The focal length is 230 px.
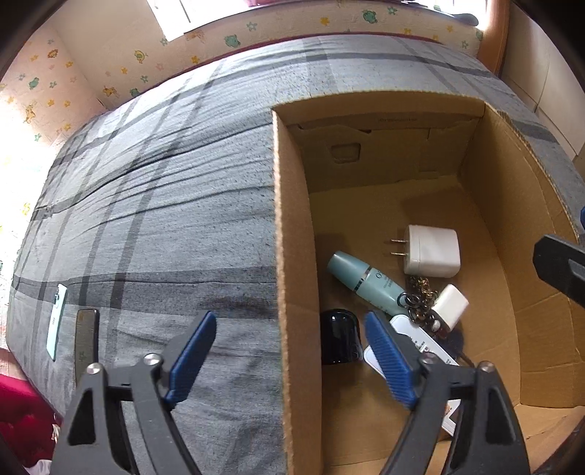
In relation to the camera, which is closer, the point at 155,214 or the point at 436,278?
the point at 436,278

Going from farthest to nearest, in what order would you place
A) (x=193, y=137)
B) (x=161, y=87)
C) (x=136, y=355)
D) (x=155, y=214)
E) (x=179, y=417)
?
(x=161, y=87), (x=193, y=137), (x=155, y=214), (x=136, y=355), (x=179, y=417)

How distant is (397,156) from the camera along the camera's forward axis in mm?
198

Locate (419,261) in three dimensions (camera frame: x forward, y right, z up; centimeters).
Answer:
(16.1, 10.6, -0.7)

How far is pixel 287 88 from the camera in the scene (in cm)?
37.3

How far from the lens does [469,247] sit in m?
0.18

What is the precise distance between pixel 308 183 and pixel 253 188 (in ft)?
0.25

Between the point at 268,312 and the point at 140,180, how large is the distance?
0.37 metres

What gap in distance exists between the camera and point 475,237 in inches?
7.01

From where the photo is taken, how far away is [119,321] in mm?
230

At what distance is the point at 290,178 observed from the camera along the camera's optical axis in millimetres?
133

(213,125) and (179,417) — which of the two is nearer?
(179,417)

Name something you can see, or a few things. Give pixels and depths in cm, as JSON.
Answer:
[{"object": "open cardboard box", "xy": [293, 256], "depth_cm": 10.9}, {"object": "black cap", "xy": [338, 342], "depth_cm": 14.9}, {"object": "white charger", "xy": [433, 252], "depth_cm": 16.0}, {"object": "teal bottle", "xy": [366, 283], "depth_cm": 17.0}, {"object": "small white plug", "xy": [452, 301], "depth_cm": 14.1}]

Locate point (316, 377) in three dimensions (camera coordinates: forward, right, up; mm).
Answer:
(103, 14, -64)

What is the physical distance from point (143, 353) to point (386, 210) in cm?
31.6

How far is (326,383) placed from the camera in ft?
0.54

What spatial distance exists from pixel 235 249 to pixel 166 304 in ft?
0.34

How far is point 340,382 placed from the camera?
0.532ft
